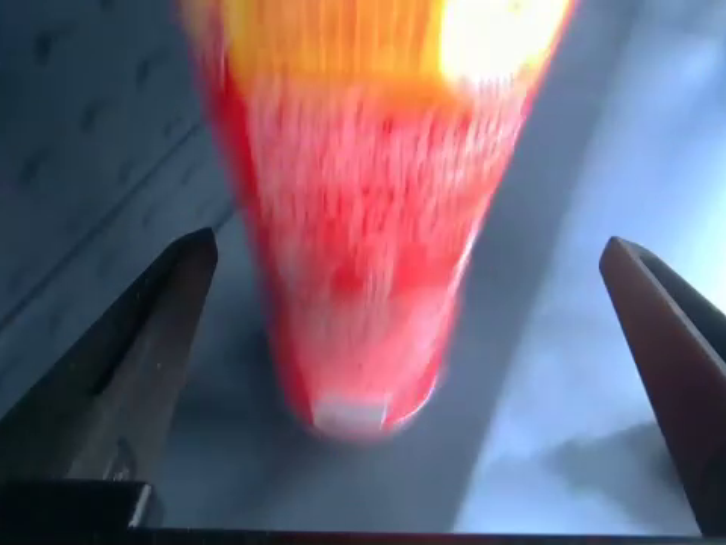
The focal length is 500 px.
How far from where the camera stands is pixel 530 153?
0.300 metres

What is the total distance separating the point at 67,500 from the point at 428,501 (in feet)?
0.501

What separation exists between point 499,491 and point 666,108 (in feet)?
0.927

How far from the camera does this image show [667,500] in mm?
195

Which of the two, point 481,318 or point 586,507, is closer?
point 586,507

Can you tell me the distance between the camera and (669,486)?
0.198 meters

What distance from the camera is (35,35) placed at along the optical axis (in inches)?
5.02

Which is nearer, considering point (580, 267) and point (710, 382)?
point (710, 382)

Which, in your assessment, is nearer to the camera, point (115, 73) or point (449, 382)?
point (115, 73)

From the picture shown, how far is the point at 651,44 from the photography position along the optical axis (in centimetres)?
36.4

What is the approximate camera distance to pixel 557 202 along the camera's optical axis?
0.281m

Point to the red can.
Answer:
(369,241)

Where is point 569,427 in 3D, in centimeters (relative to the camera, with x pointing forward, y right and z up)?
(21.1, 8.9, -6.7)

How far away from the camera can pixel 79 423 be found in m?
0.072

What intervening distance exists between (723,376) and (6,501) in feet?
0.345

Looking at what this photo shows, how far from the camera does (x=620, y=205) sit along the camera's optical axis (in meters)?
0.283

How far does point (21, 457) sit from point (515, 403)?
18.9 cm

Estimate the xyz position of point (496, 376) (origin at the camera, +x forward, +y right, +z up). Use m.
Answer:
(0.222, 0.060, -0.046)
